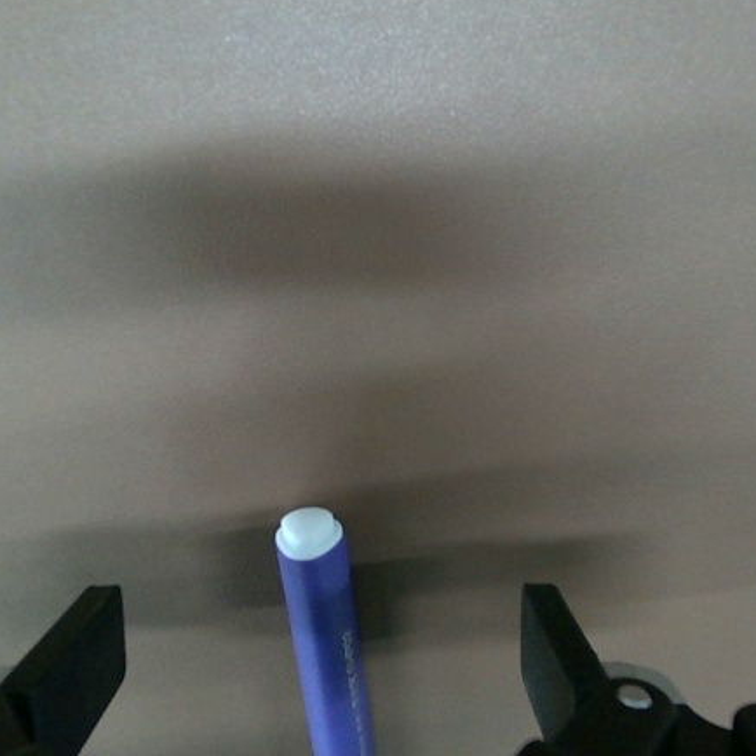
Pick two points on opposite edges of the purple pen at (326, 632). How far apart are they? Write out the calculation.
True size ≈ 1.5 cm
Edges: (292, 639), (355, 628)
Apparent size = √((355 − 292)² + (639 − 628)²) = 64 px
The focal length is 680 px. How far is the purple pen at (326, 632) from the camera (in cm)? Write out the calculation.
Depth = focal length × true size ÷ apparent size = 680 × 1.5 ÷ 64 = 15.9 cm
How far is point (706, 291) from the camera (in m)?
0.14
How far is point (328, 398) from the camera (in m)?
0.15
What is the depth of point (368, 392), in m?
0.15
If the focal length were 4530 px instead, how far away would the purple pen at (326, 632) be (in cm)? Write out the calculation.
Depth = focal length × true size ÷ apparent size = 4530 × 1.5 ÷ 64 = 106.2 cm
